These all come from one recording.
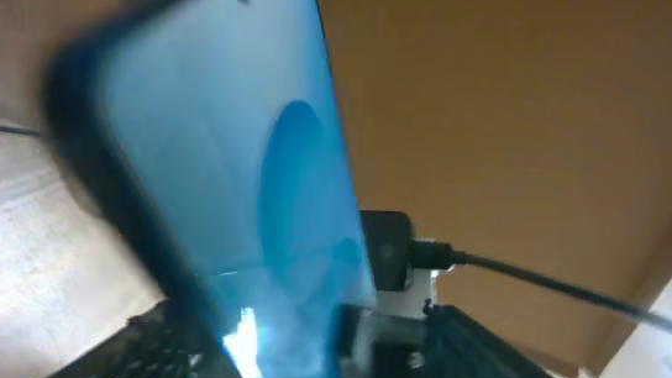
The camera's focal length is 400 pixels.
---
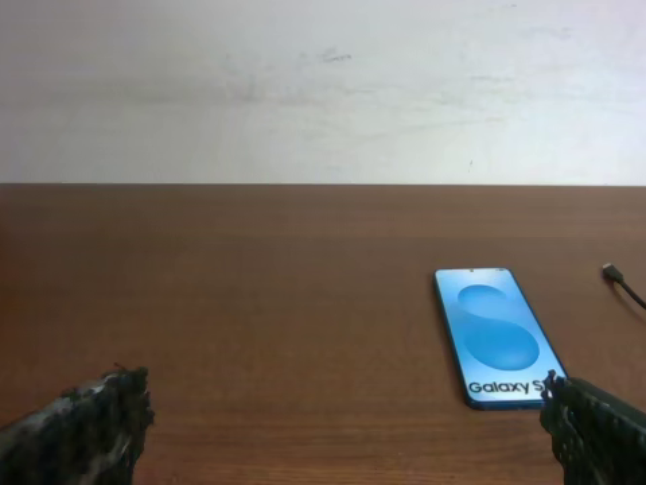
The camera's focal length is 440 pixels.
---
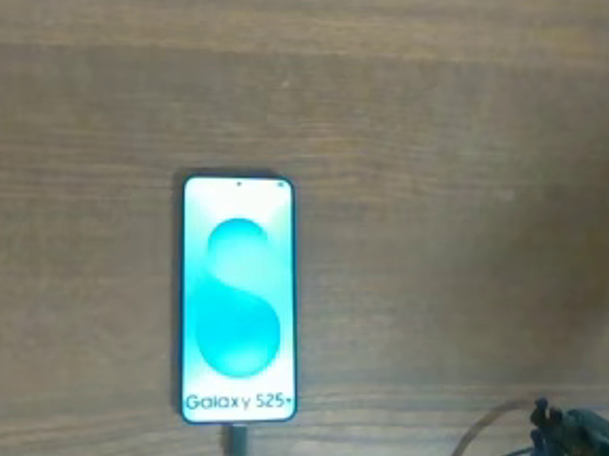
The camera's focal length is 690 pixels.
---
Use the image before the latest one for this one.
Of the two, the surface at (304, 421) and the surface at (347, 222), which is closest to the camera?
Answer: Looking at the surface at (304, 421) and the surface at (347, 222), the camera sits closer to the surface at (304, 421).
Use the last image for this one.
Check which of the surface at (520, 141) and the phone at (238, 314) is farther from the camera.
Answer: Of the surface at (520, 141) and the phone at (238, 314), the one sitting further away is the surface at (520, 141).
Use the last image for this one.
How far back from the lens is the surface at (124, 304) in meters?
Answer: The surface at (124, 304) lies at roughly 0.435 m from the camera.
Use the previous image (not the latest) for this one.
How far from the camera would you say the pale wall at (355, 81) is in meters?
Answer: The pale wall at (355, 81) is at a depth of 0.558 m.
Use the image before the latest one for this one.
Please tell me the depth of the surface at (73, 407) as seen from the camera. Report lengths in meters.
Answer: In camera coordinates, the surface at (73, 407) has a depth of 0.076 m.
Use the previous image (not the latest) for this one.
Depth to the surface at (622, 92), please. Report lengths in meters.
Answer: Measured from the camera, the surface at (622, 92) is 0.524 m away.
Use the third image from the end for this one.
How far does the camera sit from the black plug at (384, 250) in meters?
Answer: The scene depth at the black plug at (384, 250) is 0.221 m.
